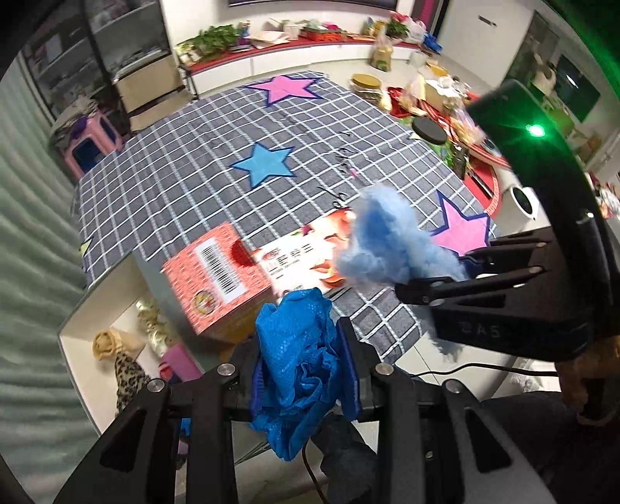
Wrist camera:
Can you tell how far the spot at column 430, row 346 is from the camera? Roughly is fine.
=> about 33 inches
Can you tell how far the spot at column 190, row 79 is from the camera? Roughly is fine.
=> about 36 inches
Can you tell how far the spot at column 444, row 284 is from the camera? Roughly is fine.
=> about 5 inches
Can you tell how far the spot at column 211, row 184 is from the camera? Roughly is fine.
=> about 16 inches
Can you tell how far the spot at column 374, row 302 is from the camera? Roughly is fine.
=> about 13 inches
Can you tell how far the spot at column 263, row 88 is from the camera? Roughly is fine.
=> about 21 inches
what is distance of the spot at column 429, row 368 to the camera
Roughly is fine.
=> about 32 inches
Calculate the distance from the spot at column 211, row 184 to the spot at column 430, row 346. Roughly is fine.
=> about 37 inches
